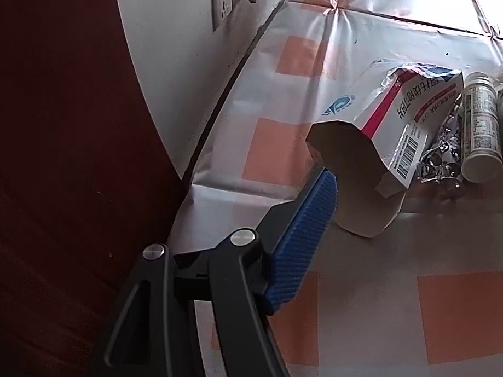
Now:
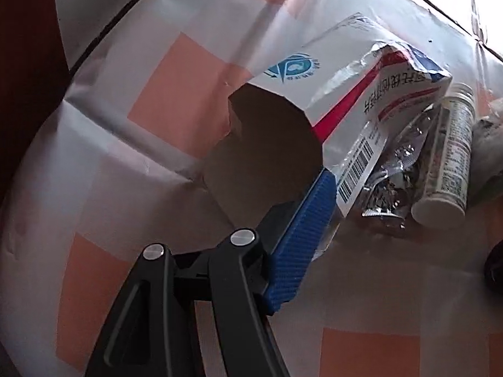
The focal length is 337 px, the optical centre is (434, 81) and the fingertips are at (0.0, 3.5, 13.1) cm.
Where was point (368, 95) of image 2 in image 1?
[398, 105]
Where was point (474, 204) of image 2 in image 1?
out of view
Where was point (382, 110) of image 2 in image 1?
[416, 114]
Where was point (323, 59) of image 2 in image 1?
[357, 93]
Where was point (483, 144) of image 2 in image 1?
out of view
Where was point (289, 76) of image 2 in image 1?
[338, 110]
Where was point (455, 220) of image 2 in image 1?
[495, 168]
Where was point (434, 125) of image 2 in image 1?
[461, 109]
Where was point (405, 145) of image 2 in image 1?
[444, 132]
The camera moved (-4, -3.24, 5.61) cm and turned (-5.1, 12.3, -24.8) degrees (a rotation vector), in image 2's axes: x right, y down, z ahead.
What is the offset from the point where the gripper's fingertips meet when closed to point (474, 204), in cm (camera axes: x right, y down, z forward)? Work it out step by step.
Same point in image 1: out of view, so can't triangulate
Estimated depth ~ 20.9 cm
Right of the camera ~ 2.6 cm
Down from the camera ~ 8.1 cm
Offset = (right, down, depth) - fingertips = (2.6, 8.1, 20.9) - (0.0, 3.5, 13.1) = (2.6, 4.6, 7.8) cm
Between the fingers? no
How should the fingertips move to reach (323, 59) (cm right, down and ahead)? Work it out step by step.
Same point in image 1: (357, 93)
Lens distortion: small
Corrected for the turn = (357, 93) rotated by (5.1, -12.3, 24.8) degrees = (286, 11)
Shift in y = 11 - 59 = -48 px
Pixels from centre = 11 - 81 = -70 px
Depth = (focal length * move down - pixels from centre * move ahead) / shift = (337 * (-3.24) - (-70) * 5.61) / (-48) = (-1091.88 - (-392.7)) / (-48) = -699.18 / (-48) = 14.6 cm
Right of the camera ~ -5.0 cm
Down from the camera ~ -1.0 cm
Offset = (right, down, depth) - fingertips = (-5.0, -1.0, 14.6) - (0.0, 3.5, 13.1) = (-5.0, -4.5, 1.5) cm
Between the fingers? no
